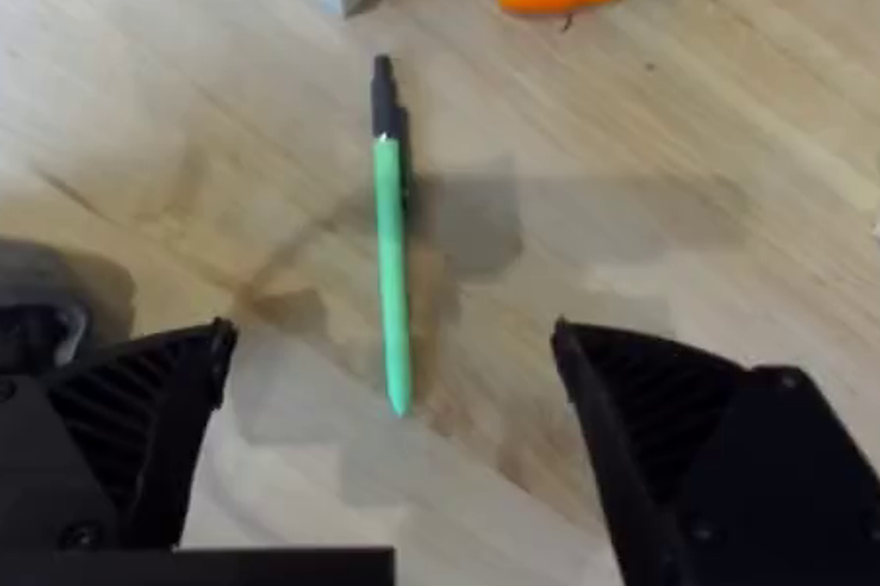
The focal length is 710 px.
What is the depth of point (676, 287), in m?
0.32
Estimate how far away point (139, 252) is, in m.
0.31
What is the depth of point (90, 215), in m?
0.30
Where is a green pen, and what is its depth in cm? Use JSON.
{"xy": [388, 115], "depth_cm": 29.8}
